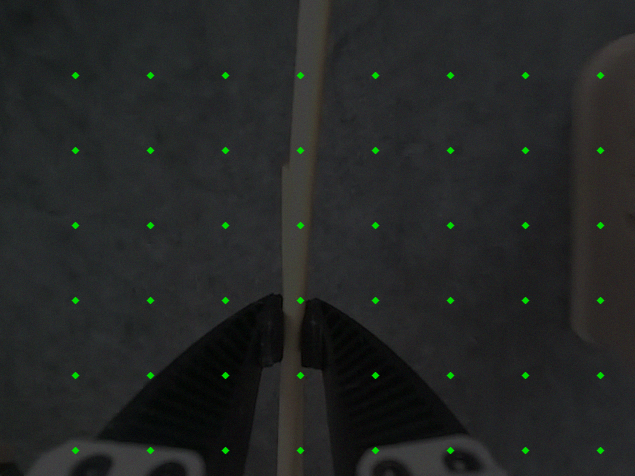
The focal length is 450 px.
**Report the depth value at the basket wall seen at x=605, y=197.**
Close to 6.2 inches.

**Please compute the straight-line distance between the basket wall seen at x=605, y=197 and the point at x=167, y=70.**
Estimated: 6.5 inches.

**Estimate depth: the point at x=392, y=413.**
I'd estimate 3.5 inches.

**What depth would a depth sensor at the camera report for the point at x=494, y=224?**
Approximately 8.0 inches.

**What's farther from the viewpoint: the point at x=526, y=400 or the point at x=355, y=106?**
The point at x=526, y=400 is further.

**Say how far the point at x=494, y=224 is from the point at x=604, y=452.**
roughly 7.1 inches

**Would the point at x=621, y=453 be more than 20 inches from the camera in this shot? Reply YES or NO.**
NO.

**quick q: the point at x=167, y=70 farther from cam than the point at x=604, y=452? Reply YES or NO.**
NO.

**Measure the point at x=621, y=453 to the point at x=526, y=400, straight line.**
Roughly 3.4 inches in a straight line.

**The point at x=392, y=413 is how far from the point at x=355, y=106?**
Around 4.8 inches.

